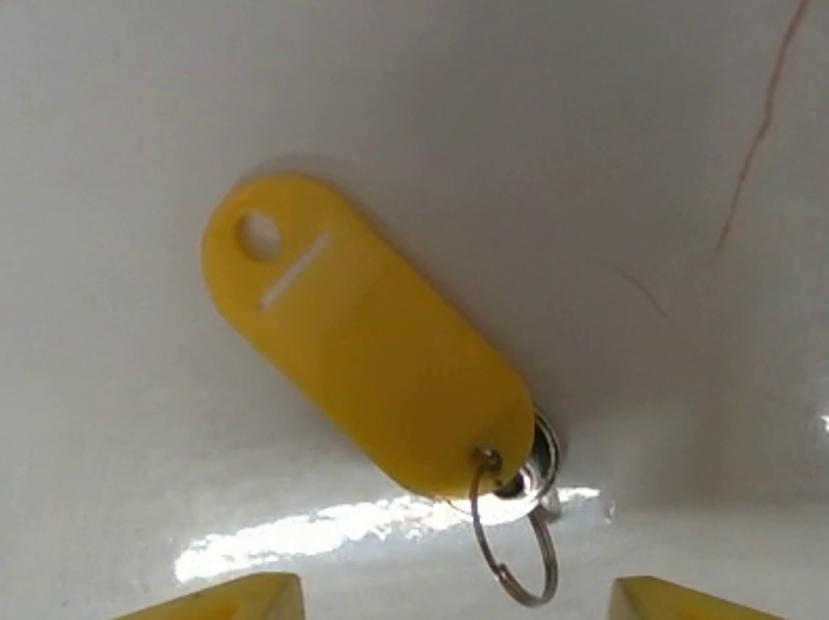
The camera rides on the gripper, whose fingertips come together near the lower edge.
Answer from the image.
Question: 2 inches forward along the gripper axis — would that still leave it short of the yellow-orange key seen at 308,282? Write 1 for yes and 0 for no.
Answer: 0

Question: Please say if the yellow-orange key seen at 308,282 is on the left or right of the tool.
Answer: left

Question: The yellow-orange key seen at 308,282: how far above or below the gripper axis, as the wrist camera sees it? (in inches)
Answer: up: 1.2

